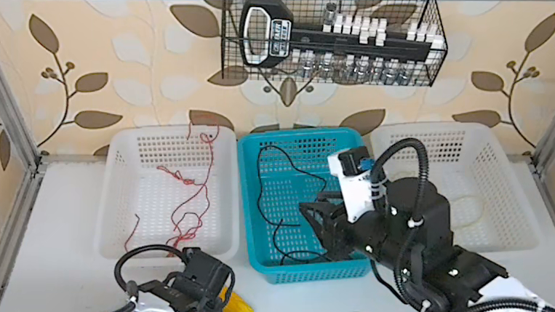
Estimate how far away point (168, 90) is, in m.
1.12
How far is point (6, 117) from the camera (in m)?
1.16
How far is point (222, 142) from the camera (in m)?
1.14
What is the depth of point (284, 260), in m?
1.05
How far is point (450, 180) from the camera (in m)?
1.18
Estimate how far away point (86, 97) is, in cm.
113.7
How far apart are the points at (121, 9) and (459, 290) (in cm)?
77.0
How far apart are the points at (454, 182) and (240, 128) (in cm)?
48.8
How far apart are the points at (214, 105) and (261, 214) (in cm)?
25.1
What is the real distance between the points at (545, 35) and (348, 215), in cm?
64.2
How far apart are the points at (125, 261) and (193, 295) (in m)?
0.17
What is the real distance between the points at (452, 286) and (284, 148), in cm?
62.1
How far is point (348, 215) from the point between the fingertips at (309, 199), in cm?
10.5
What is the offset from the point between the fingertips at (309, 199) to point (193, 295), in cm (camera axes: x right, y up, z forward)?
-16.4, -13.2, -5.1
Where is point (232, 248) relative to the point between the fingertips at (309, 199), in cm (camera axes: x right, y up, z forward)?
-11.9, -8.2, 16.8
